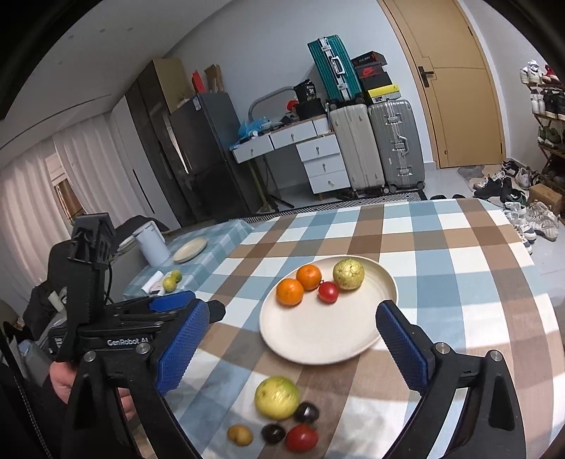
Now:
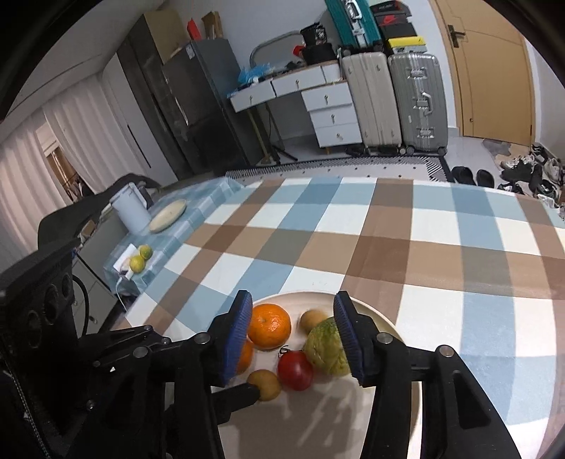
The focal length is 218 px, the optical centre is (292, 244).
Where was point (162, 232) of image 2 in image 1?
[186, 263]
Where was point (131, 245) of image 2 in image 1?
[159, 272]
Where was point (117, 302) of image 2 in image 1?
hidden
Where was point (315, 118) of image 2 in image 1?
[308, 167]
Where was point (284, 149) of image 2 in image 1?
[280, 198]
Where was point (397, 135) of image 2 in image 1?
[380, 177]
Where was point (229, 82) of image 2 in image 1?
[229, 134]
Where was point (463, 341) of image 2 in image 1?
[417, 271]
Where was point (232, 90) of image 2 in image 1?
[234, 142]
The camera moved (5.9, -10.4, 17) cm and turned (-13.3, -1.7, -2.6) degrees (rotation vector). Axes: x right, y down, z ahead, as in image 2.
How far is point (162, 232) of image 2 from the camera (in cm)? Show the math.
Match in image 1: (186, 263)
Lens distortion: too large to triangulate
Depth by eye ~ 72.9 cm
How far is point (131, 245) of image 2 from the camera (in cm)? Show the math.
Match in image 1: (159, 272)
Lens distortion: too large to triangulate
Depth by eye ~ 67.5 cm
